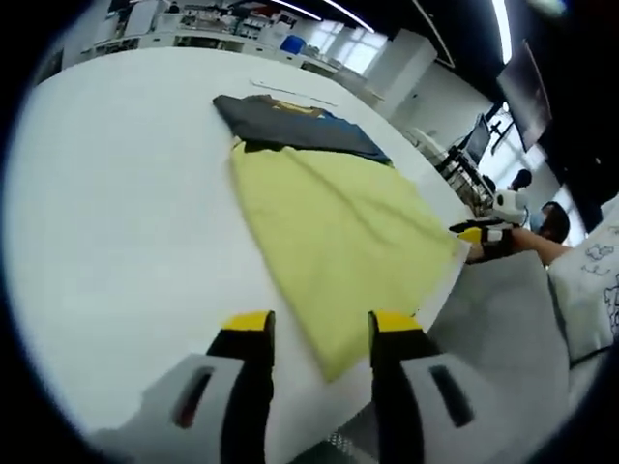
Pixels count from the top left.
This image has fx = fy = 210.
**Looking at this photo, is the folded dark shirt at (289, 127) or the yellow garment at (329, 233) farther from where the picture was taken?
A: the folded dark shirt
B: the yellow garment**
A: the folded dark shirt

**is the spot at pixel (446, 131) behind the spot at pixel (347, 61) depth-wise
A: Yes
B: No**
B: No

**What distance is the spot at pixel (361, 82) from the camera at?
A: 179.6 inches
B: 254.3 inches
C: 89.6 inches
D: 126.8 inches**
C: 89.6 inches

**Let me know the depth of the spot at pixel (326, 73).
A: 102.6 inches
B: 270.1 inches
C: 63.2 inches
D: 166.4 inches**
A: 102.6 inches

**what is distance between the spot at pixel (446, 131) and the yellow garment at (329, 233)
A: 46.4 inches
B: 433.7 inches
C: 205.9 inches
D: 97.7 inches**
C: 205.9 inches

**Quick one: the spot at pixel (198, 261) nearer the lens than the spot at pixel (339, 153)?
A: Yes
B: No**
A: Yes

